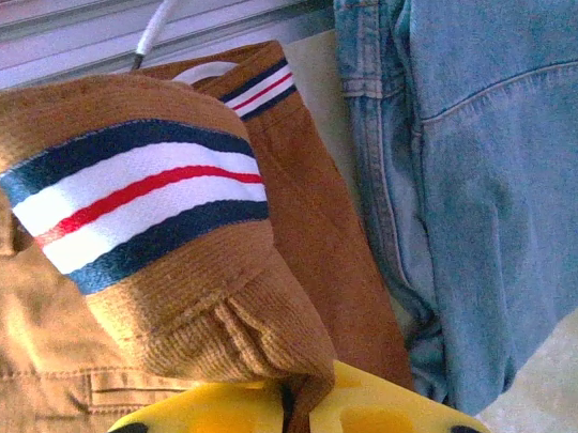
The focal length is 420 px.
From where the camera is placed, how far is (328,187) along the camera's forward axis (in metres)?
0.261

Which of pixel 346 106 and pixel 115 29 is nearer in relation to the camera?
pixel 115 29

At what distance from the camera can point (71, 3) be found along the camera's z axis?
23.6cm

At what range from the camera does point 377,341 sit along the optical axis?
0.278m

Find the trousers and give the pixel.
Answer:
[185, 309]

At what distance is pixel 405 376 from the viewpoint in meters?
0.294

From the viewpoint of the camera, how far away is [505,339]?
29.7 centimetres

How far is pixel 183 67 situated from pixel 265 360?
0.210 meters

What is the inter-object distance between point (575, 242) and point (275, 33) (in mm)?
303

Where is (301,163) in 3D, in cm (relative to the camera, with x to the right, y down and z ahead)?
(0.8, -3.2, 25.5)

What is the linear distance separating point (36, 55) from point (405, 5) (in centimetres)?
20.1

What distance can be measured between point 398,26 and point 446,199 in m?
0.112

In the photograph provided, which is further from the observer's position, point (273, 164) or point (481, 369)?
point (481, 369)

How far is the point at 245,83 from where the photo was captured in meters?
0.238

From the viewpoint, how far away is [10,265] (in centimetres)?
15.1

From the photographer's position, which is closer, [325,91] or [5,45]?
[5,45]

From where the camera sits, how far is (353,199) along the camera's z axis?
0.964 ft

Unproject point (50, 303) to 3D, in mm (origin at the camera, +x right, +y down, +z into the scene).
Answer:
(-90, 33, 157)
